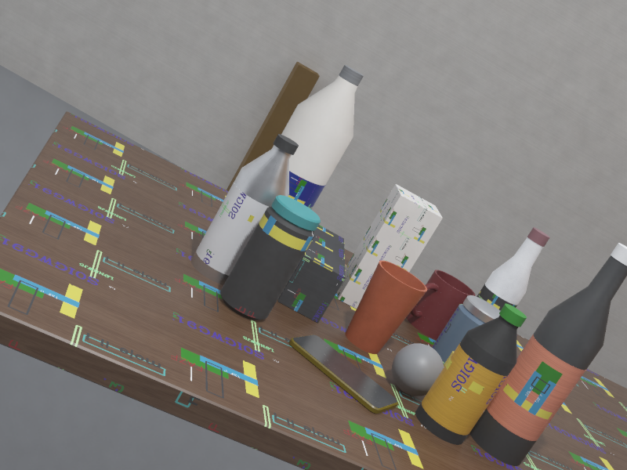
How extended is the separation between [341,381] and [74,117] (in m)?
0.715

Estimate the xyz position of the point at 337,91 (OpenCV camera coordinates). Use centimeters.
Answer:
(3.2, -19.3, 121.5)

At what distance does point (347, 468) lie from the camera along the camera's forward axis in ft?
2.998

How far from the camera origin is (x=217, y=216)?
1160 mm

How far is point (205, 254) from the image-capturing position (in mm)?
1160

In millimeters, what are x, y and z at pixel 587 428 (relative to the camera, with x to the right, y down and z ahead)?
(437, 308, 1445)

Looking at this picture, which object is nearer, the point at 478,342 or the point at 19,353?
the point at 478,342

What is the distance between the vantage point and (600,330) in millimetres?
1087

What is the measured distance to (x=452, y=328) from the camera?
133.5 centimetres

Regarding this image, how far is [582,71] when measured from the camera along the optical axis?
14.365 feet

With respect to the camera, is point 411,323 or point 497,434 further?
point 411,323

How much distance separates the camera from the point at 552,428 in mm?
1347

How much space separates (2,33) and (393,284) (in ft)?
12.813

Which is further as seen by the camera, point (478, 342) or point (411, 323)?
point (411, 323)

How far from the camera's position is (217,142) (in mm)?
4596

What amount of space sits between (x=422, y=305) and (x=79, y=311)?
2.242 feet

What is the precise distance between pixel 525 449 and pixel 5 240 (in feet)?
2.182

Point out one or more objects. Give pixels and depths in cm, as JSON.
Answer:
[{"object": "ball", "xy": [416, 369], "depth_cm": 112.7}, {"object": "box", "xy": [317, 276], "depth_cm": 120.6}]
